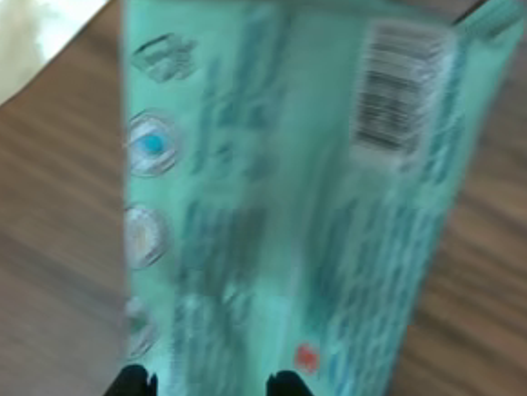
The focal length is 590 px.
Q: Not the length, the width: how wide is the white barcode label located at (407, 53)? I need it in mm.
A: It measures about 16 mm.
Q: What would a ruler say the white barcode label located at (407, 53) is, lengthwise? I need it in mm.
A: 27 mm.
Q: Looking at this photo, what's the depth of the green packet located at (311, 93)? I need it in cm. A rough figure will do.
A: Maybe 12 cm.
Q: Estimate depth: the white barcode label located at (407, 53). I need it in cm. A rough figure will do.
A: Roughly 11 cm from the viewpoint.
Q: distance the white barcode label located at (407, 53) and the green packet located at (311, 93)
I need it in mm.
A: Looks like 20 mm.
